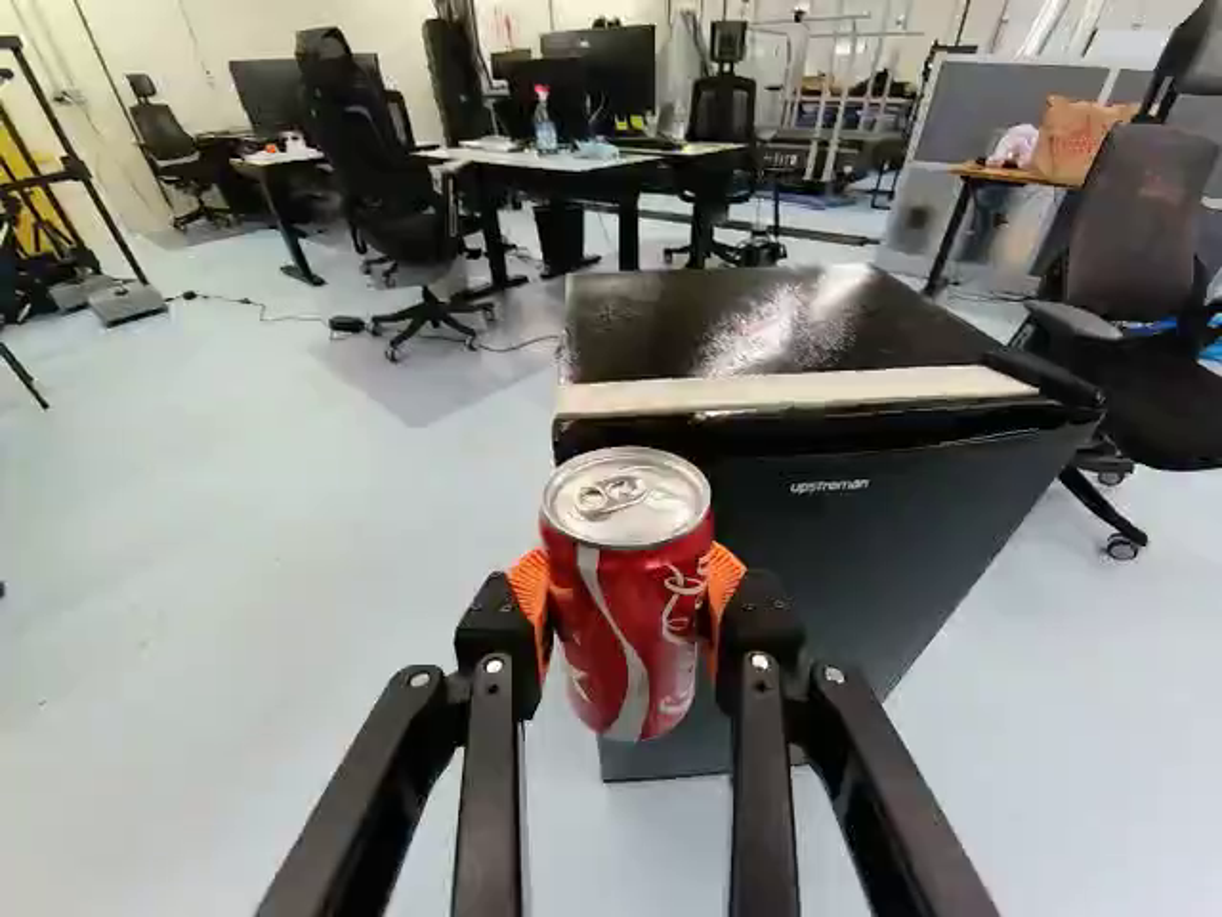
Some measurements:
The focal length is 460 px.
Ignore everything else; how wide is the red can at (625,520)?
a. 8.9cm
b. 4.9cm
b.
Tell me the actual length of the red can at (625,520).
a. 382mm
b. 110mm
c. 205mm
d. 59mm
b.
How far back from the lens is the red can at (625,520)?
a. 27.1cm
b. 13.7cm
b.
